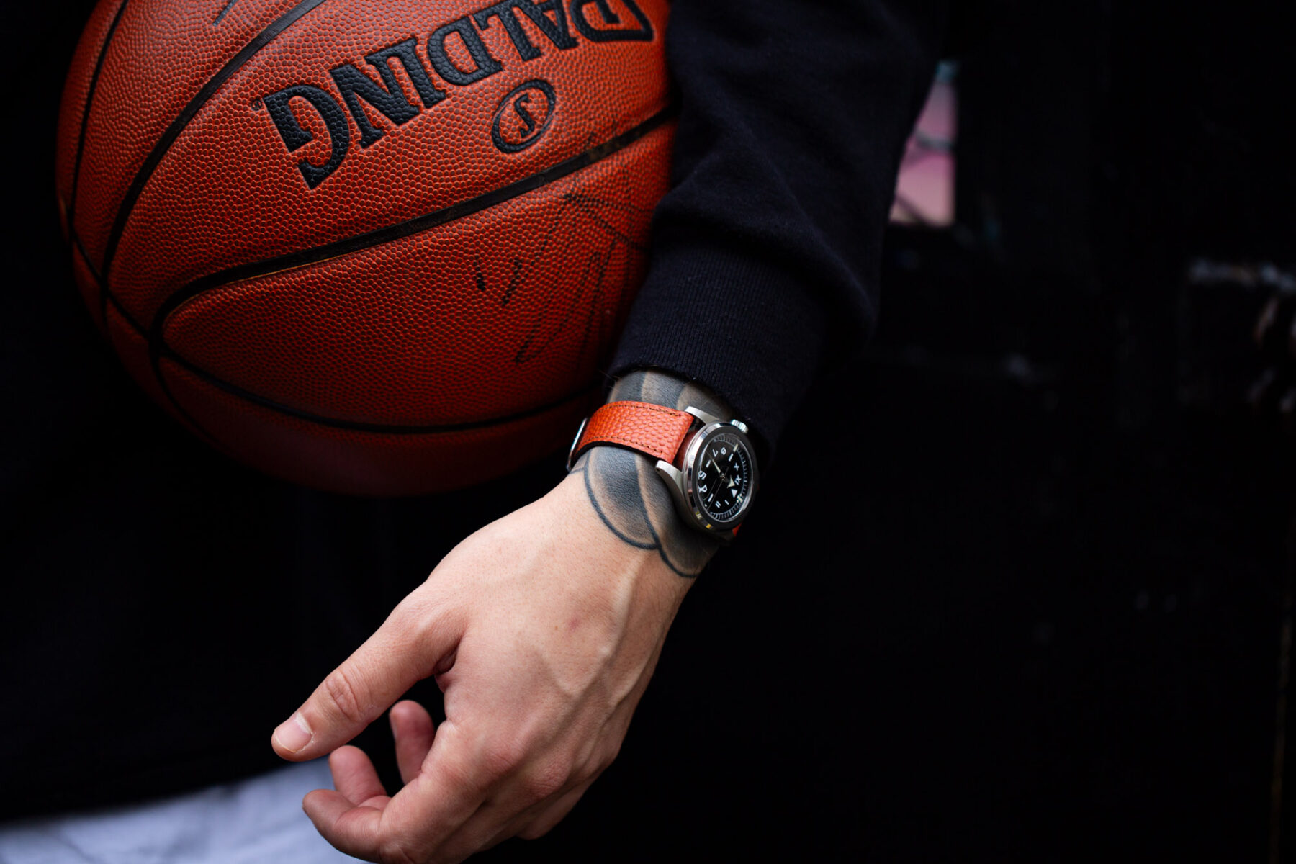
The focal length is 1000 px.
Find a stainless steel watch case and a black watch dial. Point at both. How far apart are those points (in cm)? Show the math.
Stainless steel watch case: pixel (688, 468), depth ≈ 35.0 cm
Black watch dial: pixel (723, 477), depth ≈ 36.5 cm
Gap in the image plane ≈ 1.4 cm
Depth gap = 36.5 − 35.0 = 1.5 cm
Total distance = √(gap in the image plane² + depth gap²) = √(1.4² + 1.5²) = 2.1 cm
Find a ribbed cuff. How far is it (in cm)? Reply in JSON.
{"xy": [729, 332], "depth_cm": 36.1}
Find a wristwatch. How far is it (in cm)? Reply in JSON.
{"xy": [683, 457], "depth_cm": 35.1}
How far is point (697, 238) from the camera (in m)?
0.37
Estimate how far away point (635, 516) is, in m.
0.34
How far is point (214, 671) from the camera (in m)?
0.48
